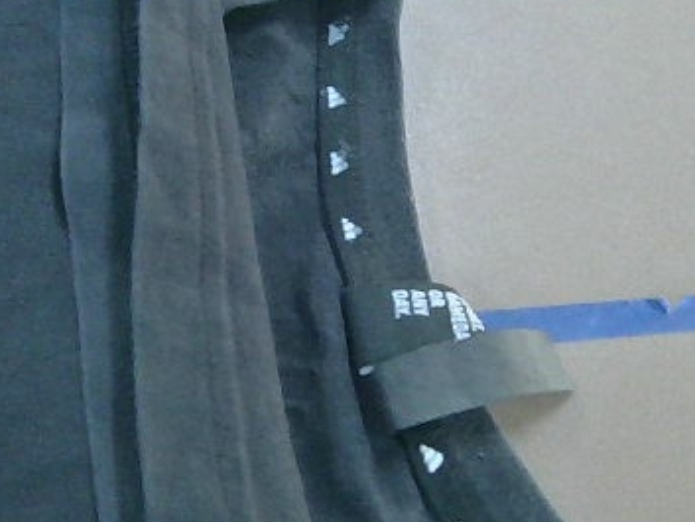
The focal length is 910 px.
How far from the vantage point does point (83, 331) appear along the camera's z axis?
193 millimetres

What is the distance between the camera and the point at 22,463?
0.592ft

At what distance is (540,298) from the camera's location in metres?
0.234

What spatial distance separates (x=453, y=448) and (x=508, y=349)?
0.026 meters

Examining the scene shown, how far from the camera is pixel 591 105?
26.6 centimetres

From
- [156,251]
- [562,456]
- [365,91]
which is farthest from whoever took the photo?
[365,91]

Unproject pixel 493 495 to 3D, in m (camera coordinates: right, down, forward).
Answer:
(0.032, 0.052, 0.203)

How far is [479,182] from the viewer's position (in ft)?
0.805

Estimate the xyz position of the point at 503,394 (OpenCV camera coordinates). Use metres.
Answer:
(0.035, 0.030, 0.205)

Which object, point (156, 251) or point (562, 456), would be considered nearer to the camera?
point (156, 251)

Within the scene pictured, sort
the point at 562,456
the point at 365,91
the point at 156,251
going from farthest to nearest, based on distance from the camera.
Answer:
1. the point at 365,91
2. the point at 562,456
3. the point at 156,251

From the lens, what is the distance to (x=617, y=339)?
234mm

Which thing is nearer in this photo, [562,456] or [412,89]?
[562,456]

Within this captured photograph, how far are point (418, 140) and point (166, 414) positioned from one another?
0.107 m

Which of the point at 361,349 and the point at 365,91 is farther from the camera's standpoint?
the point at 365,91

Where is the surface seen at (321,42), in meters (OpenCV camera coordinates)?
(-0.007, -0.059, 0.249)

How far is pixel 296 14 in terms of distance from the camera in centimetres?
24.9

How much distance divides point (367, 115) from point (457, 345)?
6.8 cm

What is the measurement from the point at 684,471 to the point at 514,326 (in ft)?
0.174

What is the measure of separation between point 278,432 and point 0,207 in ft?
0.262

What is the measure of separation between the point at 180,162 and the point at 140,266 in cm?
2.8

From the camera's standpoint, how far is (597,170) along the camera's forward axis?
0.256 meters

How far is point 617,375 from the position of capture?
0.229m
